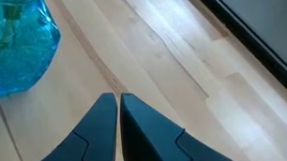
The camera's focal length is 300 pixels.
1. Can you tell how far the spot at pixel x=255, y=75 is from the camera?
1: 297 millimeters 2: 196 millimeters 3: 449 millimeters
3
2. So which is further, the spot at pixel x=51, y=49 or the spot at pixel x=259, y=40?
1: the spot at pixel x=259, y=40 2: the spot at pixel x=51, y=49
1
3. How much distance lies between the spot at pixel x=204, y=1 and the spot at pixel x=200, y=90, point to point?
1: 181 millimeters 2: 372 millimeters
1
